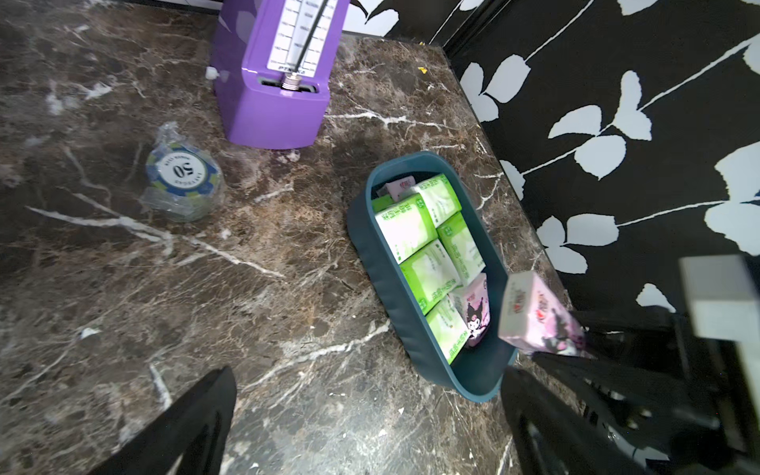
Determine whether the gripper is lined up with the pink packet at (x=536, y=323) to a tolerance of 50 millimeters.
no

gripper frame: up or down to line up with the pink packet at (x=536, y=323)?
You'd move down.

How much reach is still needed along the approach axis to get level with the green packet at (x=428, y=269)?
Around 16.3 centimeters forward.

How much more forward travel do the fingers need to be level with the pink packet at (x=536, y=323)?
Still 7.2 centimeters.

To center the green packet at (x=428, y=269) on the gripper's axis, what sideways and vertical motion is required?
Go 5.7 centimeters right and 6.8 centimeters down.

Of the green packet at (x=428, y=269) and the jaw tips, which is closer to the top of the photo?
The green packet at (x=428, y=269) is closer to the top edge than the jaw tips.

